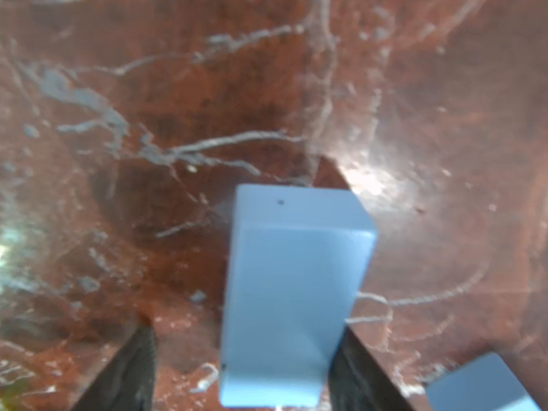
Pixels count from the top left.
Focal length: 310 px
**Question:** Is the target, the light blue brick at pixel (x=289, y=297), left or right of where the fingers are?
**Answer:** Right

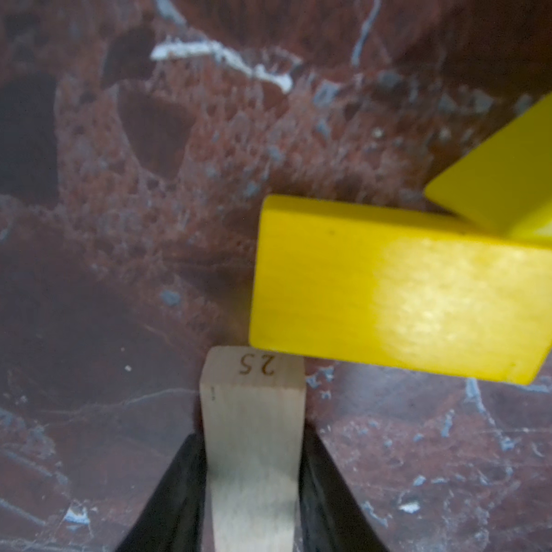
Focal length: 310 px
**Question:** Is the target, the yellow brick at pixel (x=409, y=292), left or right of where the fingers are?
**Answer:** Right

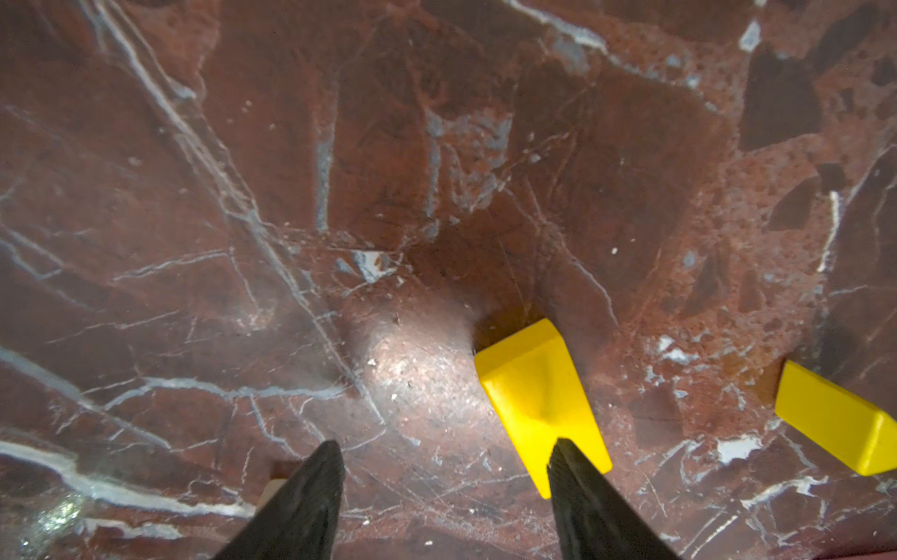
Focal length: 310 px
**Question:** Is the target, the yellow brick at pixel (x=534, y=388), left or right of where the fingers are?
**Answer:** Right

